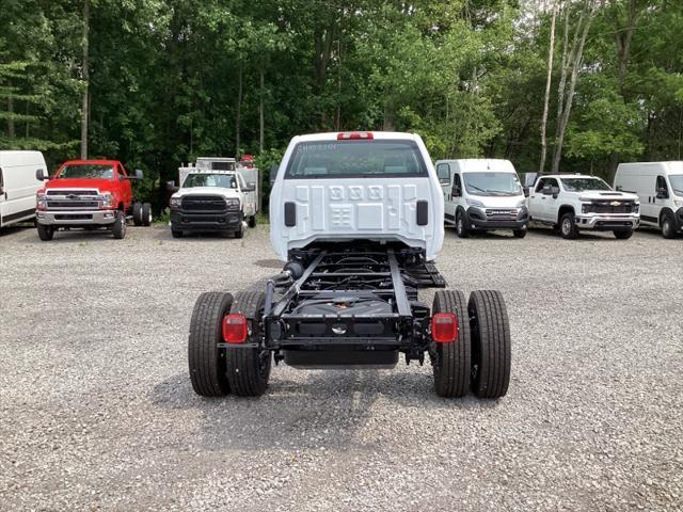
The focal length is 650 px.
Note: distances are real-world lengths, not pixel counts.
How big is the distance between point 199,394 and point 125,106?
82.3 ft

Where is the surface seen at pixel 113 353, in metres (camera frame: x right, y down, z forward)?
(-2.27, 0.97, 6.49)

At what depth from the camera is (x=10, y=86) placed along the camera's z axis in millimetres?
21750

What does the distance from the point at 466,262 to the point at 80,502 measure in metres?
10.6

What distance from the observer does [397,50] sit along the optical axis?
25375 mm

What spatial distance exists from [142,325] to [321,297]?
329cm

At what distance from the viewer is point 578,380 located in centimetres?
567

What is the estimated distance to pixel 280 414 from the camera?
481 centimetres

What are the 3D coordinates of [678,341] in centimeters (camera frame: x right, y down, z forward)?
(366, 93, 708)

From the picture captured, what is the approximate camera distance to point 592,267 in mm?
12836

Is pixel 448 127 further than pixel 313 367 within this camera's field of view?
Yes

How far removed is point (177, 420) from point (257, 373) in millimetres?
661

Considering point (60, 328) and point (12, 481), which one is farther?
point (60, 328)

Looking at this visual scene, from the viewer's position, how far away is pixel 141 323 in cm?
779

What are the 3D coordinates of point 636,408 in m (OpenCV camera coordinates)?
(2.27, 1.17, 5.00)

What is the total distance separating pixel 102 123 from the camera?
27750 millimetres

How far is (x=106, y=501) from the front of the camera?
355cm

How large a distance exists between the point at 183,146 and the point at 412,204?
24172mm

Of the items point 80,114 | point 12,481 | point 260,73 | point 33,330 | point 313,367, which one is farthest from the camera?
point 260,73

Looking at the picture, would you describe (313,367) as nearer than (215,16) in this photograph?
Yes

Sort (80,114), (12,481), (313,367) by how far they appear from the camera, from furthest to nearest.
(80,114) > (313,367) > (12,481)

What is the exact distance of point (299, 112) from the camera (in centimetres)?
2927

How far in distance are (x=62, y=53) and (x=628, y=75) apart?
23.8m
